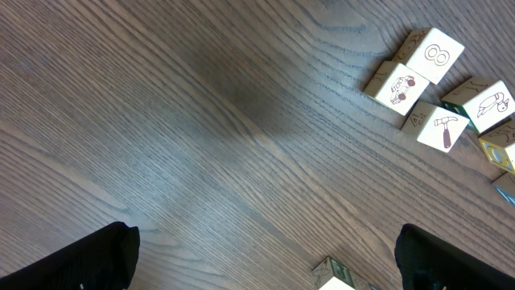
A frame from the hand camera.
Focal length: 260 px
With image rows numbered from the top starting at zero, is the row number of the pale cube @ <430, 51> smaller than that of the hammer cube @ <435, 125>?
yes
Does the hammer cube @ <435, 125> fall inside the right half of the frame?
yes
